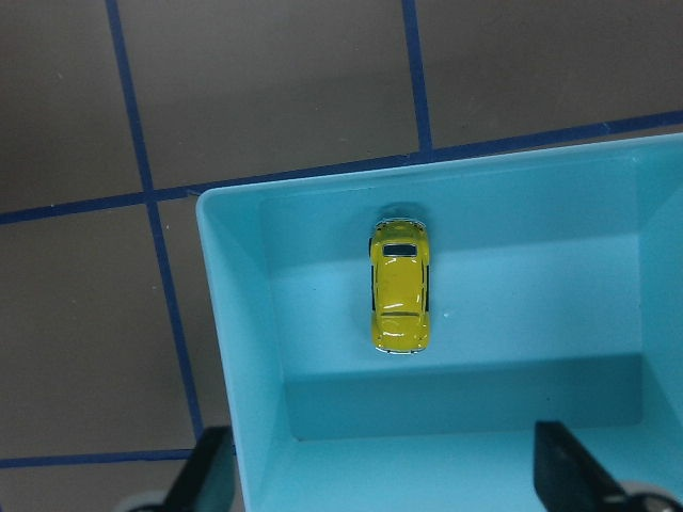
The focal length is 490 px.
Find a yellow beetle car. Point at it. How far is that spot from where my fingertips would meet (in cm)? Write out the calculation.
Where the fingertips would meet: pixel (381, 438), depth: about 16.0 cm
Yellow beetle car: pixel (400, 286), depth: about 37.8 cm
Forward = object depth - fingertip depth = 37.8 - 16.0 = 21.8 cm
Right of the fingertips: about 3.0 cm
Down from the fingertips: about -3.4 cm
Straight-line distance = sqrt(forward^2 + right^2 + down^2) = sqrt(21.8^2 + 3.0^2 + (-3.4)^2) = 22.3 cm
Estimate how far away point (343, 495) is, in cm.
38.8
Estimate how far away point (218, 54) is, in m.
0.406
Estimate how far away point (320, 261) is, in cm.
41.9
